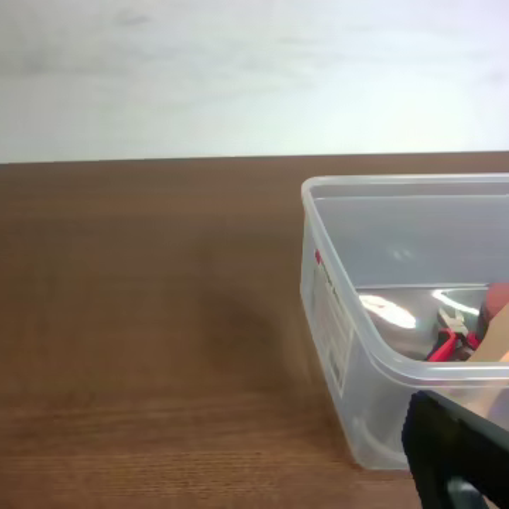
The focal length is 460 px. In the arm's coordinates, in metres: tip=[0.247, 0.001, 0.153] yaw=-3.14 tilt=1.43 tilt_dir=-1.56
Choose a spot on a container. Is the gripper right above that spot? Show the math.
Container: at (410, 233)
Spot straight below the gripper: below the picture
Gap right in the picture ≈ 0.170 m
Gap up in the picture ≈ 0.247 m
Picture right, in the arm's axes = (cos(yaw), sin(yaw)) = (cos(-3.14), sin(-3.14)) = (-1.000, -0.002)
Picture up, in the arm's axes = (-sin(yaw), cos(yaw)) = (0.002, -1.000)
Move = gap right * picture right + gap up * picture up = 0.170 * (-1.000, -0.002) + 0.247 * (0.002, -1.000) = (-0.170, -0.247) m
Target = tip + move = (0.247, 0.001) + (-0.170, -0.247) = (0.077, -0.246) m
Length of the move = sqrt((-0.170)^2 + (-0.247)^2) = 0.300 m
Lined up (within 0.02 m)? 0.300 >= 0.02, so no
